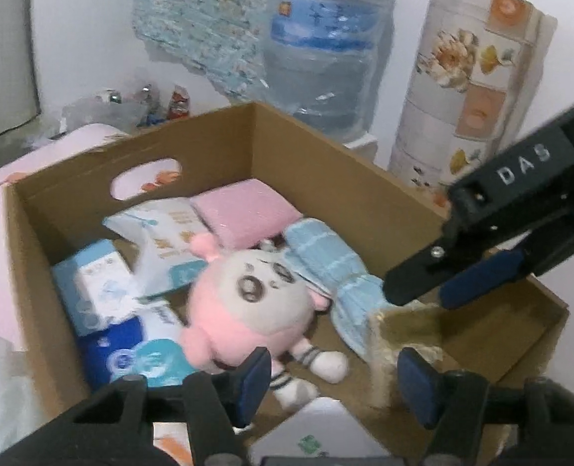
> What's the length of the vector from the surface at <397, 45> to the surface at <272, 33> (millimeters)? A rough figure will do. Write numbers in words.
Two hundred ninety millimetres.
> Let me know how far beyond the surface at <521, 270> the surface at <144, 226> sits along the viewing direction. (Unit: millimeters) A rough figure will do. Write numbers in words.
One hundred sixty millimetres.
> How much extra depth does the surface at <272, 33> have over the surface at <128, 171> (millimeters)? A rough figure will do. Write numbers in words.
Three hundred sixty-eight millimetres.
